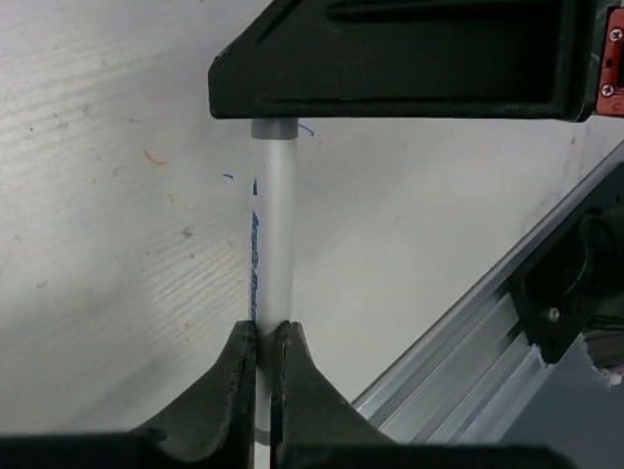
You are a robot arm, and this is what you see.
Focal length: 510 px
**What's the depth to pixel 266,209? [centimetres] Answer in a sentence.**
The range from the camera to pixel 266,209 is 13.8 centimeters.

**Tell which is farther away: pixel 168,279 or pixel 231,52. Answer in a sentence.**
Of pixel 168,279 and pixel 231,52, the more remote from the camera is pixel 168,279.

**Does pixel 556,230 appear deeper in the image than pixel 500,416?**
yes

